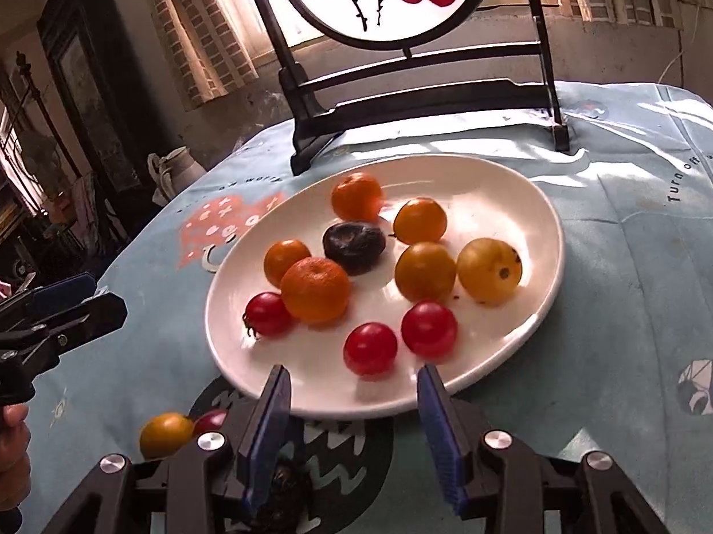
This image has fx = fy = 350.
Depth reading at the plate? Answer in a sentence.
It's roughly 268 mm from the lens.
How far does the camera sit from the yellow fruit at (490, 269)? Tell me briefly.
Close to 181 mm.
Estimate depth: the big orange fruit at (314, 284). Tell me briefly.
About 214 mm from the camera.
open gripper how much for the big orange fruit at (314, 284)? Tell me briefly.
Looks like 44 mm.
